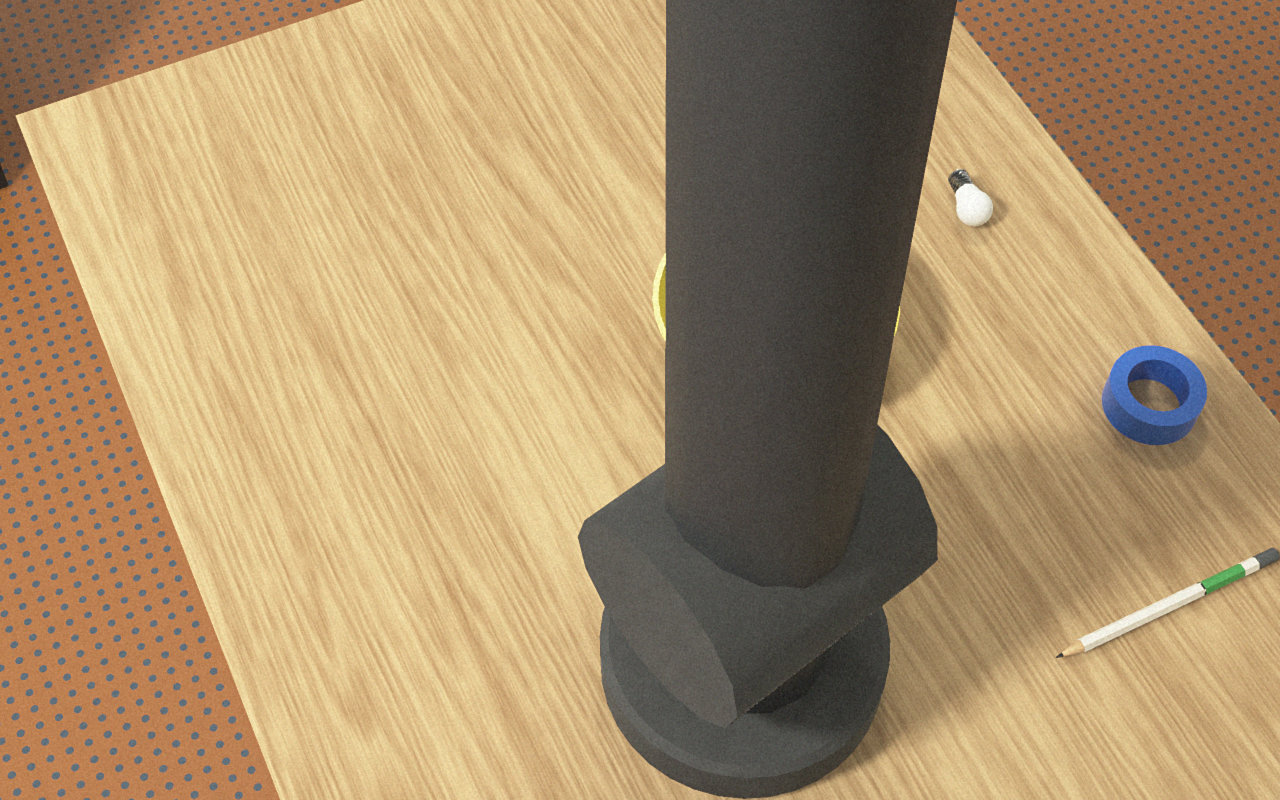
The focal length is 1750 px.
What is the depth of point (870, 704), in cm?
79.5
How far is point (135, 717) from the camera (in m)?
1.569
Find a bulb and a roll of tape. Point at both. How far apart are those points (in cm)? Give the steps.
Bulb: pixel (970, 199), depth ≈ 97.1 cm
Roll of tape: pixel (1165, 373), depth ≈ 92.2 cm
Gap across the image ≈ 13.5 cm
Depth gap = 97.1 - 92.2 = 4.9 cm
Total distance = √(gap across the image² + depth gap²) = √(13.5² + 4.9²) = 14.4 cm
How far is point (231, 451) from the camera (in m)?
0.903
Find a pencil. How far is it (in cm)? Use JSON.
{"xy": [1172, 602], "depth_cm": 85.3}
